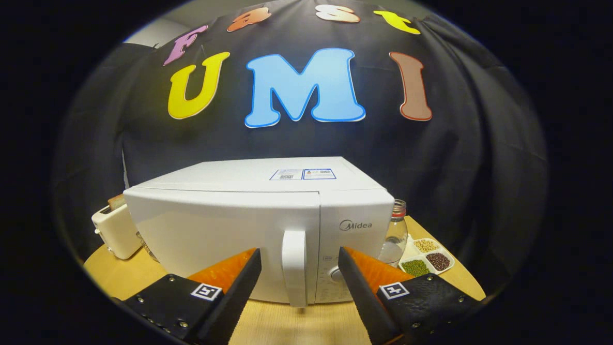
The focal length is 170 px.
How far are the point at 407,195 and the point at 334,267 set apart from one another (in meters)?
0.456

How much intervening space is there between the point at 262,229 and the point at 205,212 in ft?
0.191

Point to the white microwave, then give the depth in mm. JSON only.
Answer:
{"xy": [256, 218], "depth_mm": 137}

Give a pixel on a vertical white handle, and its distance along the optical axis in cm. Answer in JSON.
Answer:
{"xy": [295, 267], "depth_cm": 12.1}

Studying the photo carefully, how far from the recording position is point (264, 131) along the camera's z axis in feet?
1.578

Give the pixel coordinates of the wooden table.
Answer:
[122,280]

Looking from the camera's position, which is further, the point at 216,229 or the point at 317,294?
the point at 317,294

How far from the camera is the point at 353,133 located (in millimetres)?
461

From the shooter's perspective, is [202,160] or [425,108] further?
[202,160]

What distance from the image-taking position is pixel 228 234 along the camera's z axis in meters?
0.143

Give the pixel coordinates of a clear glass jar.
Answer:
(395,234)

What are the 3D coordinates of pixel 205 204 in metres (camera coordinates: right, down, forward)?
(-0.093, 0.033, 0.134)

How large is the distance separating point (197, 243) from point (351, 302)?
268mm

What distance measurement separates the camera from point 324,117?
0.455 metres

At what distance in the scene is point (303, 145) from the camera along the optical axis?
0.481 m

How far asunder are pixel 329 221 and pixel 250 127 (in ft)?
1.453

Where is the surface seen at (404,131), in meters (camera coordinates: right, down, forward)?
(0.301, -0.150, 0.444)

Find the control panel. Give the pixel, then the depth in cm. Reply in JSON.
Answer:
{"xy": [331, 258], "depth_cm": 15.1}

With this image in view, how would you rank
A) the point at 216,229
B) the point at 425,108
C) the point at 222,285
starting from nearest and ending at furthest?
the point at 222,285, the point at 216,229, the point at 425,108

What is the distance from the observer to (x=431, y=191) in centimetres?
46.7

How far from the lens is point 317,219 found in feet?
0.450

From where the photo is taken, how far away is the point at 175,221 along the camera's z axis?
0.464 feet

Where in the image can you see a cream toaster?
(114, 228)
